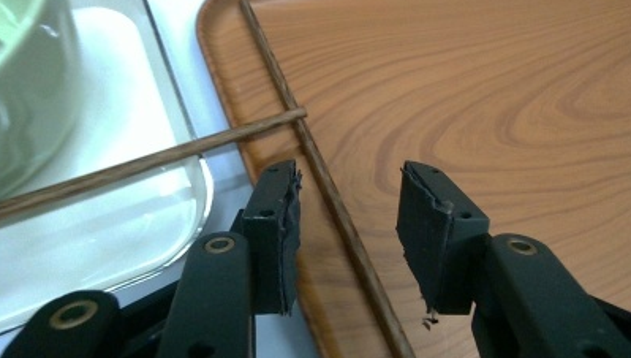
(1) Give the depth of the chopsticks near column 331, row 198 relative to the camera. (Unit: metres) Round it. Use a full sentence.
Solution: The camera is separated from the chopsticks near column 331, row 198 by 0.15 metres.
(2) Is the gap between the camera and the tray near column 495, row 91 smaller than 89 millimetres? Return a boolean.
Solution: False
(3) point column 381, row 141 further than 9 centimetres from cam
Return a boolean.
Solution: True
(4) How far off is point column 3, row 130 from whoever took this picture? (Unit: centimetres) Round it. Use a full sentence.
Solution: The estimated depth of point column 3, row 130 from the camera is 9 centimetres.
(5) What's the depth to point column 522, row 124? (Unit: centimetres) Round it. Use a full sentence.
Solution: The estimated depth of point column 522, row 124 from the camera is 18 centimetres.
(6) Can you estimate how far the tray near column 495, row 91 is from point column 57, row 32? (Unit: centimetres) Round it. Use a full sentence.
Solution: distance from point column 57, row 32 to the tray near column 495, row 91 is roughly 19 centimetres
